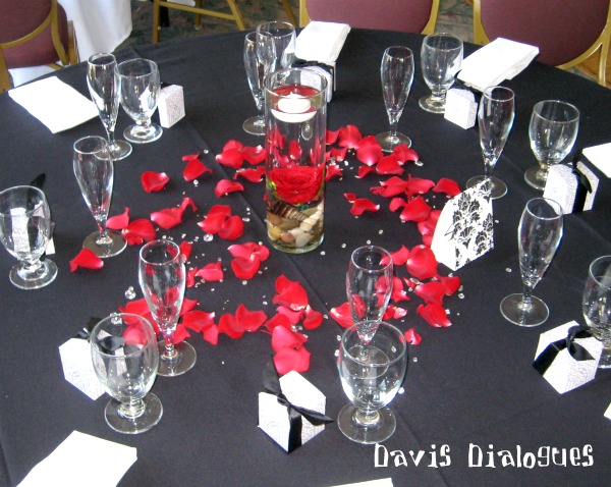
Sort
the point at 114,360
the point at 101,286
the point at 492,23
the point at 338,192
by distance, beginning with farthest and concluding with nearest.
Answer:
the point at 492,23
the point at 338,192
the point at 101,286
the point at 114,360

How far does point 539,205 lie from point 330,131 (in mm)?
600

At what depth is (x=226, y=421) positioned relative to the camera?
46.0 inches

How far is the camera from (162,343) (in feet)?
4.26

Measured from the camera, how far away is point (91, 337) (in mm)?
1117

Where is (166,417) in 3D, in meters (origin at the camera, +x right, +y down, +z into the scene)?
(-0.21, 0.27, 1.17)

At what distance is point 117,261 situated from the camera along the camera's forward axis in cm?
147

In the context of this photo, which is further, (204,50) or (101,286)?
(204,50)

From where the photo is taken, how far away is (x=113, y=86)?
1.71 m

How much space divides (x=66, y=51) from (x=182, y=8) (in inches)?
34.0

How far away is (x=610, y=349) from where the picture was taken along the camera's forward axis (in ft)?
4.21

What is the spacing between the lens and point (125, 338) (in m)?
1.19

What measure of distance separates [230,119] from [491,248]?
743mm

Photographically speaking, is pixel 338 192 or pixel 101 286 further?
pixel 338 192

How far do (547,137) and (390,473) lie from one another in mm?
866

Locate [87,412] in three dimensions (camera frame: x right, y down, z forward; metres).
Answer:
(-0.34, 0.26, 1.18)

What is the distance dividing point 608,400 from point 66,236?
105 cm

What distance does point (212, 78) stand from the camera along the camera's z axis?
2039 millimetres

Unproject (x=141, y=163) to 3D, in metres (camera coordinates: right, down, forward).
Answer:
(-0.37, -0.18, 1.74)

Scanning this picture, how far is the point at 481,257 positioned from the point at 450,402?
39 cm

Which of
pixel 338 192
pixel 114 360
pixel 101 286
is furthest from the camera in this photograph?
pixel 338 192

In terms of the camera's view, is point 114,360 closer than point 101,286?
Yes

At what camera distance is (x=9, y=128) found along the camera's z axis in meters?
1.81
